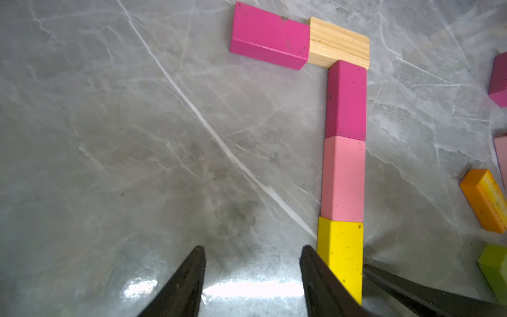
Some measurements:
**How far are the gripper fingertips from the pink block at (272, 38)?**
Something like 0.137 m.

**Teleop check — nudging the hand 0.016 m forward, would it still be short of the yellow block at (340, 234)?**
Yes.

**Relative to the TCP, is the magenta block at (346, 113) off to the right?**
Yes.

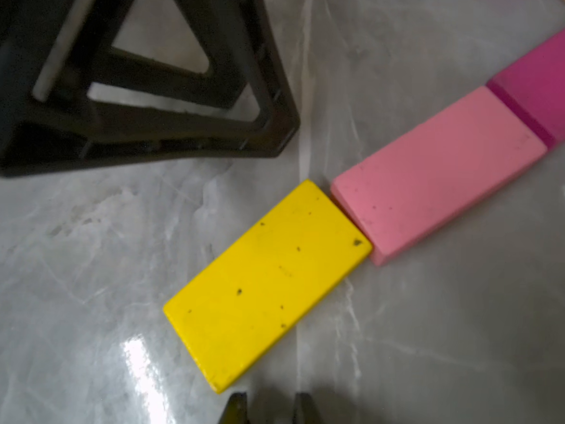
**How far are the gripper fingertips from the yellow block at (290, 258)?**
Something like 0.042 m.

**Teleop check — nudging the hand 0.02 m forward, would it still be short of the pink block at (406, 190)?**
Yes.

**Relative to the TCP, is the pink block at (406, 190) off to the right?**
Yes.

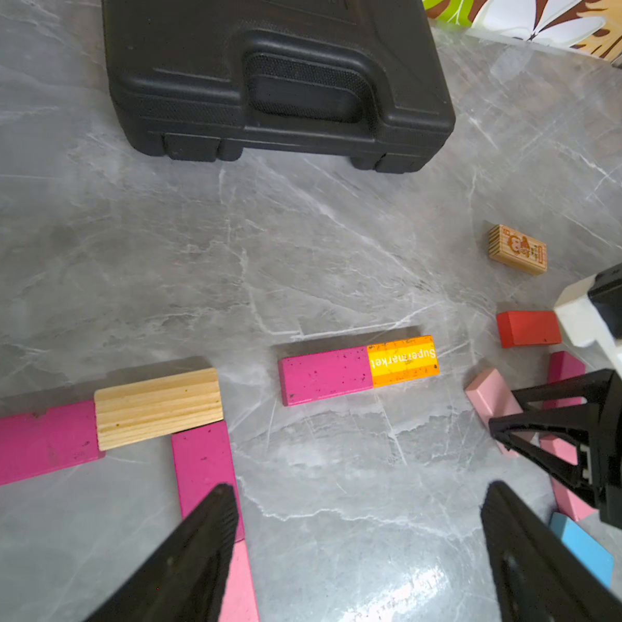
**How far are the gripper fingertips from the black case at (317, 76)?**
Something like 0.253 m.

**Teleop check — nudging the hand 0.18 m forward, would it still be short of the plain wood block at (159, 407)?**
No.

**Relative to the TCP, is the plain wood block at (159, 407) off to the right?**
No.

